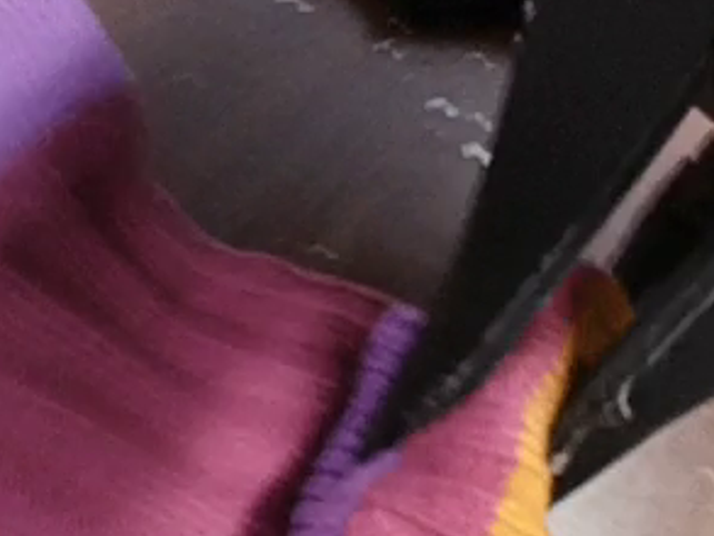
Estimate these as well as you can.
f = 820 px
Q: From the viewpoint of this shot, is point (x=247, y=278) under 9 centimetres away?
A: no
Q: Is the distance from the camera to point (x=491, y=337) smaller than the distance from the camera to point (x=279, y=108)?
A: yes
Q: Please compute the straight-line distance between point (x=491, y=337) and point (x=430, y=237). Give it in centimeters. Leave out the unit.
A: 6.5
